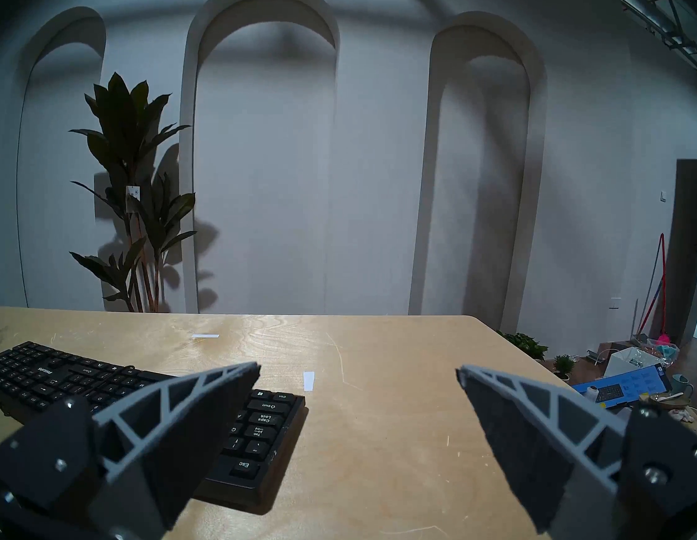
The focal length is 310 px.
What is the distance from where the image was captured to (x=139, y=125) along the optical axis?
128.0 centimetres

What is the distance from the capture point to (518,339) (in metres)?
1.795

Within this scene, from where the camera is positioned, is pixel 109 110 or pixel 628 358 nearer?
pixel 109 110

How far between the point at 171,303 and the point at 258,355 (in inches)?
61.00

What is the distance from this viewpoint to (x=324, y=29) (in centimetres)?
165.3

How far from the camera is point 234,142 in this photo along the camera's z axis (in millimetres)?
1725

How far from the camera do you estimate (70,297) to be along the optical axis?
1.697 metres

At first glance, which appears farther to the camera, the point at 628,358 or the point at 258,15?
the point at 258,15

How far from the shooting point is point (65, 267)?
165.7 centimetres

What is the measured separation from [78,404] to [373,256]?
5.759ft

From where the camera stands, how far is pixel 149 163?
1.490 m

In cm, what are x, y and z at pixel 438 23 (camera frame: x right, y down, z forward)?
(50.7, -142.7, 155.6)

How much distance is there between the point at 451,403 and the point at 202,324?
1.414ft

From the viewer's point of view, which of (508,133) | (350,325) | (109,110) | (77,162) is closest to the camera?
(350,325)

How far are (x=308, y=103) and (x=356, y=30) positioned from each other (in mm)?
476

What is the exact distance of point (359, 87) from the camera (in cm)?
158.7

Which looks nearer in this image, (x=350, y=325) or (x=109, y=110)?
(x=350, y=325)

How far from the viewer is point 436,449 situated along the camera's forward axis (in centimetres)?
27.0

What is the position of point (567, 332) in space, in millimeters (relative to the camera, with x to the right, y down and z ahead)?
(1714, 481, 2148)

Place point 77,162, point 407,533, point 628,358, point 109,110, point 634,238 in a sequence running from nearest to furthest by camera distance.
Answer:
point 407,533
point 109,110
point 628,358
point 77,162
point 634,238

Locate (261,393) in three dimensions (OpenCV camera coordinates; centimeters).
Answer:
(-9.0, 12.7, 30.2)

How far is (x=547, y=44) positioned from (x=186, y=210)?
2.452 metres

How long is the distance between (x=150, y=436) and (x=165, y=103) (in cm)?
172.2
